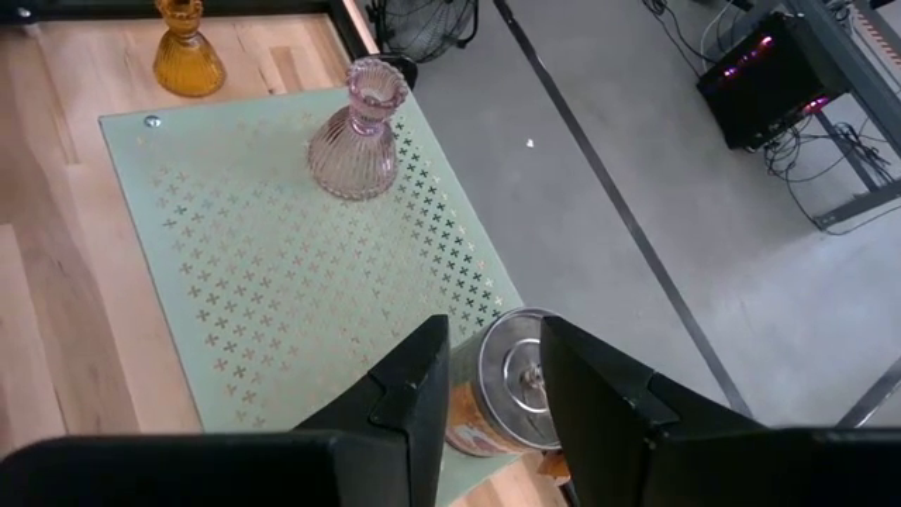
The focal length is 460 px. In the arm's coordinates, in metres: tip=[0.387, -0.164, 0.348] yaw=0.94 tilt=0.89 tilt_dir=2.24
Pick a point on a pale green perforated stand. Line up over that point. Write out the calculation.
Pale green perforated stand: pixel (241, 254)
Where the gripper would land: (368, 431)
Offset right in the image ~ -0.094 m
Offset up in the image ~ 0.103 m
Image right, in the arm's axes = (cos(yaw), sin(yaw)) = (cos(0.94), sin(0.94)) = (0.590, 0.808)
Image up, in the arm's axes = (-sin(yaw), cos(yaw)) = (-0.808, 0.590)
Move = offset right * image right + offset up * image up = -0.094 * (0.590, 0.808) + 0.103 * (-0.808, 0.590) = (-0.139, -0.015) m
Target = tip + move = (0.387, -0.164) + (-0.139, -0.015) = (0.248, -0.179) m
Length of the move = sqrt((-0.139)**2 + (-0.015)**2) = 0.140 m
Already lined up (within 0.02 m)? 0.140 >= 0.02, so no
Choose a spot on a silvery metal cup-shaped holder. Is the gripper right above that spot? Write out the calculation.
Silvery metal cup-shaped holder: pixel (510, 379)
Where the gripper would land: (368, 431)
Offset right in the image ~ 0.059 m
Offset up in the image ~ 0.019 m
Image right, in the arm's axes = (cos(yaw), sin(yaw)) = (cos(0.94), sin(0.94)) = (0.590, 0.808)
Image up, in the arm's axes = (-sin(yaw), cos(yaw)) = (-0.808, 0.590)
Move = offset right * image right + offset up * image up = 0.059 * (0.590, 0.808) + 0.019 * (-0.808, 0.590) = (0.019, 0.059) m
Target = tip + move = (0.387, -0.164) + (0.019, 0.059) = (0.406, -0.105) m
Length of the move = sqrt(0.019**2 + 0.059**2) = 0.062 m
Lined up (within 0.02 m)? 0.062 >= 0.02, so no
